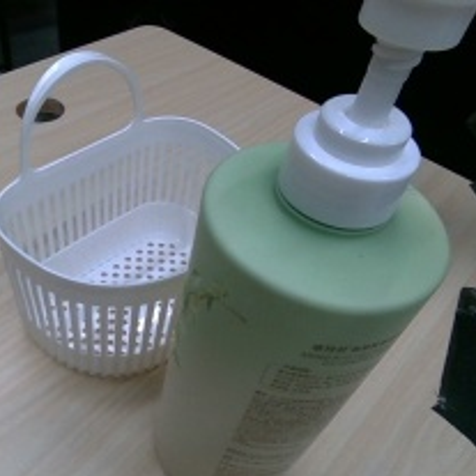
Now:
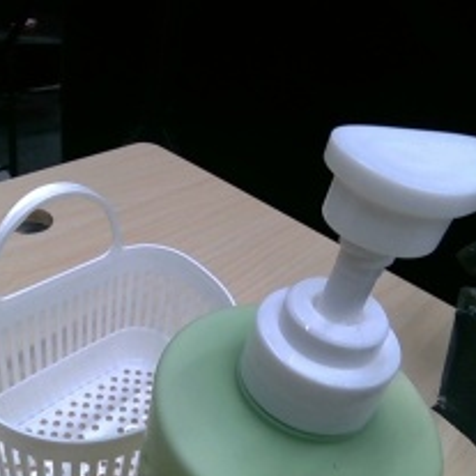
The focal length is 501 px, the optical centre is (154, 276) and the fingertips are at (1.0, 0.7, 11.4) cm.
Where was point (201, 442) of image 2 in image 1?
[248, 243]
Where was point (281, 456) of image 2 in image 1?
[317, 249]
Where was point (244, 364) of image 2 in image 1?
[283, 179]
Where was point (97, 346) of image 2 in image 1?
[123, 219]
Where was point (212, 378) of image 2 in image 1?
[254, 195]
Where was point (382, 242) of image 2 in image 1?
[413, 38]
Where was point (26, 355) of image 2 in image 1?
[59, 229]
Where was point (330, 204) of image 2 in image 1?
[366, 9]
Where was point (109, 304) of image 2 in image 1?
[132, 179]
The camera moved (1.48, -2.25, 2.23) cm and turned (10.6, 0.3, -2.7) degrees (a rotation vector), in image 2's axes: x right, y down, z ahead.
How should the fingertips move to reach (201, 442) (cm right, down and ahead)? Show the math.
Same point in image 1: (248, 243)
Lens distortion: small
Without the rotation = (248, 243) rotated by (-10.6, -0.3, 2.7) degrees = (245, 340)
Disparity in y = 340 − 442 = -102 px
Pixels from centre = 340 − 276 = 64 px
Depth = (focal length × move down − pixels from centre × move ahead) / disparity = (501 × (-2.25) − 64 × 2.23) / (-102) = (-1127.25 − 142.72) / (-102) = -1269.97 / (-102) = 12.5 cm
Right of the camera = (x − centre x) × depth / focal length = (201 − 154) × 12.5 / 501 = 1.2 cm
Down from the camera = (y − centre y) × depth / focal length = (442 − 276) × 12.5 / 501 = 4.1 cm
Offset = (right, down, depth) − fingertips = (1.2, 4.1, 12.5) − (1.0, 0.7, 11.4) = (0.2, 3.4, 1.1) cm
Would closing now pinch that exact spot? no
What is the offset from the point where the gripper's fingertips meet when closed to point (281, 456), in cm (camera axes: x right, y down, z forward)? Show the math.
Same point in image 1: (317, 249)
Lens distortion: small
Without the rotation = (317, 249) rotated by (-10.6, -0.3, 2.7) degrees = (314, 350)
Disparity in y = 350 − 456 = -106 px
Pixels from centre = 350 − 276 = 74 px
Depth = (focal length × move down − pixels from centre × move ahead) / disparity = (501 × (-2.25) − 74 × 2.23) / (-106) = (-1127.25 − 165.02) / (-106) = -1292.27 / (-106) = 12.2 cm
Right of the camera = (x − centre x) × depth / focal length = (281 − 154) × 12.2 / 501 = 3.1 cm
Down from the camera = (y − centre y) × depth / focal length = (456 − 276) × 12.2 / 501 = 4.4 cm
Offset = (right, down, depth) − fingertips = (3.1, 4.4, 12.2) − (1.0, 0.7, 11.4) = (2.1, 3.7, 0.8) cm
Would closing now pinch that exact spot? no
